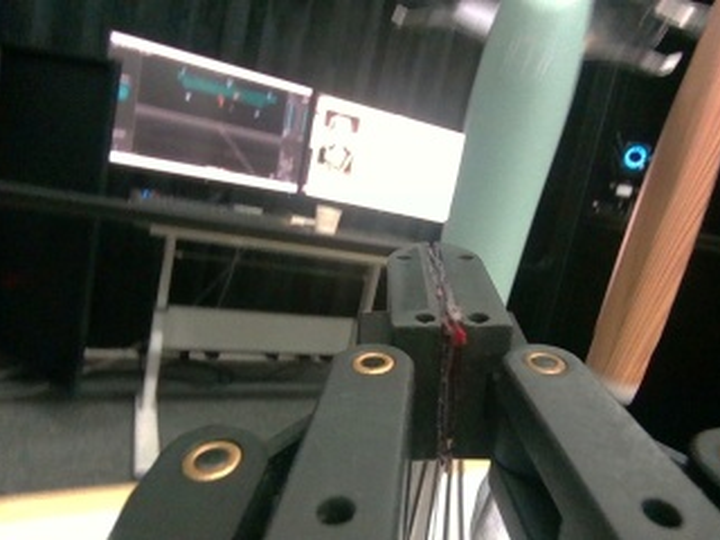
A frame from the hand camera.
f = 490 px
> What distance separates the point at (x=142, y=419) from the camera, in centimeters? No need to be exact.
161 cm
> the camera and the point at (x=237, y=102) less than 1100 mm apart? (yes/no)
no
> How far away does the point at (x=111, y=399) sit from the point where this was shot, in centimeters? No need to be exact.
176 cm
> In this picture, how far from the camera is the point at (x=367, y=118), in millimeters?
1681 mm
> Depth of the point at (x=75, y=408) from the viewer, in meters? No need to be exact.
1.67 m
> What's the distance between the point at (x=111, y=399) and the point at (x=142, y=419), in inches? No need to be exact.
9 in
